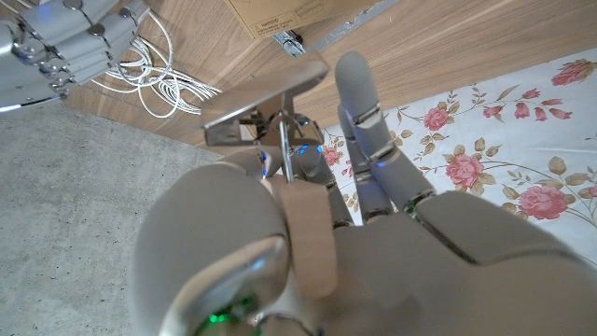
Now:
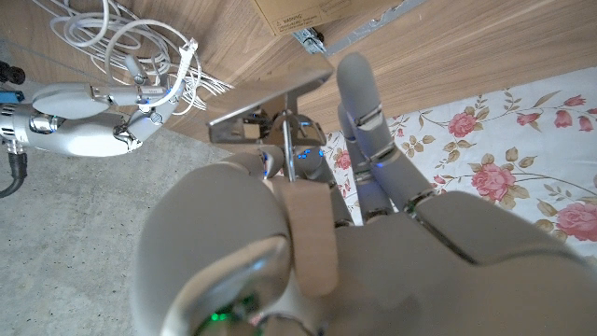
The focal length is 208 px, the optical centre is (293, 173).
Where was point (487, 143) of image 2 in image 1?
[458, 135]
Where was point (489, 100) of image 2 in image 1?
[459, 95]
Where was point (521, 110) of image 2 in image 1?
[487, 104]
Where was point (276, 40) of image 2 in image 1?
[257, 43]
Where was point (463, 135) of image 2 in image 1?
[437, 129]
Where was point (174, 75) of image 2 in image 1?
[157, 78]
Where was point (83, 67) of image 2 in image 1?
hidden
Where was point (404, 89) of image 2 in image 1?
[381, 86]
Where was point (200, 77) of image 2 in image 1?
[183, 80]
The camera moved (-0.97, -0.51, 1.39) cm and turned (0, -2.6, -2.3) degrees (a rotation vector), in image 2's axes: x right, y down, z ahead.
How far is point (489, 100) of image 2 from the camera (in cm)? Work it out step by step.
In image 1: (459, 95)
Lens distortion: small, but non-square pixels can throw off triangulation
Estimated depth: about 40.4 cm
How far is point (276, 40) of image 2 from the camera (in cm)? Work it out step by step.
In image 1: (257, 43)
Lens distortion: small, but non-square pixels can throw off triangulation
Estimated depth: about 36.0 cm
